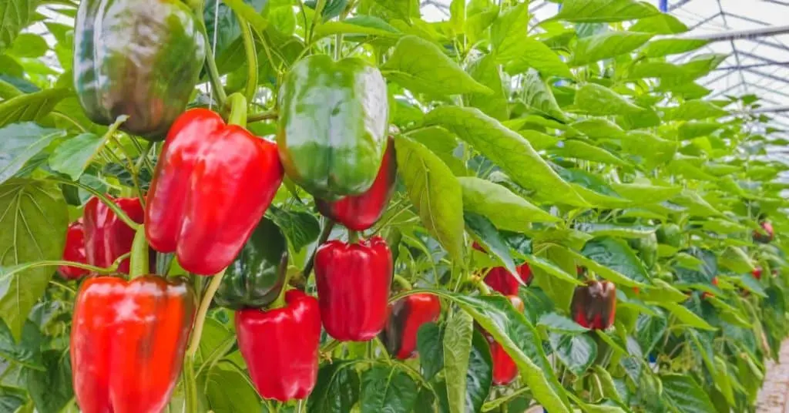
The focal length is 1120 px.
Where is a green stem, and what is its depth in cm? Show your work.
Position in the image: (102, 199)
Edges: (50, 178), (139, 225)
Size in pixels = √((139 - 50)² + (225 - 178)²) = 101 px
Physical size ≈ 7.4 cm
Distance from the camera = focal length × physical size / size in pixels = 1120 × 7.4 / 101 = 82.1 cm
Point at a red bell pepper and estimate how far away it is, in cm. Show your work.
Position in the image: (209, 191)
Edges: (185, 268), (232, 125)
Size in pixels = √((232 - 185)² + (268 - 125)²) = 151 px
Physical size ≈ 10.2 cm
Distance from the camera = focal length × physical size / size in pixels = 1120 × 10.2 / 151 = 75.7 cm
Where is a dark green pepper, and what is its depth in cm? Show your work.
Position in the image: (332, 125)
Edges: (330, 58), (332, 199)
Size in pixels = √((332 - 330)² + (199 - 58)²) = 141 px
Physical size ≈ 9.8 cm
Distance from the camera = focal length × physical size / size in pixels = 1120 × 9.8 / 141 = 77.8 cm
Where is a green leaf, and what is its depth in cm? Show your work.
Position in the image: (503, 151)
Edges: (437, 108), (585, 203)
Size in pixels = √((585 - 437)² + (203 - 108)²) = 176 px
Physical size ≈ 13.8 cm
Distance from the camera = focal length × physical size / size in pixels = 1120 × 13.8 / 176 = 87.8 cm
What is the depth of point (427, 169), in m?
0.86
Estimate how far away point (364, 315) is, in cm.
96.5
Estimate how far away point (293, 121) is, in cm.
77.1
